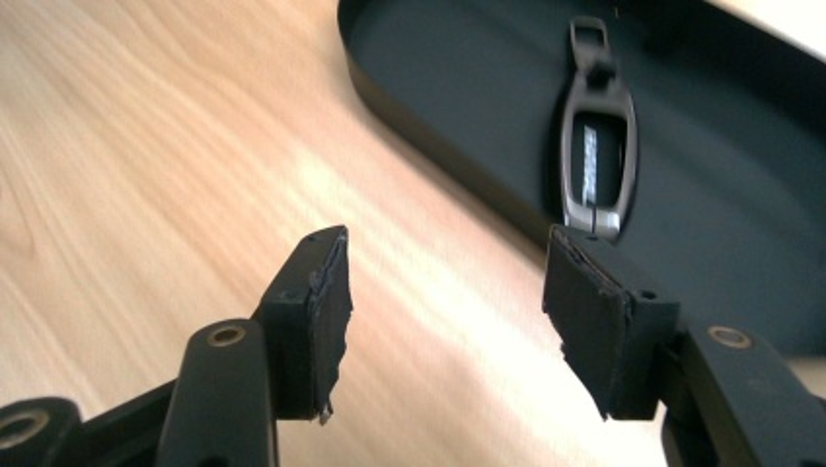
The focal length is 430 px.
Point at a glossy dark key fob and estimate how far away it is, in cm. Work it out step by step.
Position in the image: (600, 154)
Opposite edges: (562, 128), (636, 128)
Apparent size = 636 − 562 = 74 px
Real size ≈ 3.7 cm
Distance = focal length × real size ÷ apparent size = 430 × 3.7 ÷ 74 = 21.5 cm
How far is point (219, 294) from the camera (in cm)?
19.1
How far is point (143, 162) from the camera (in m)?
0.220
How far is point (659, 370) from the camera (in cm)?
7.0
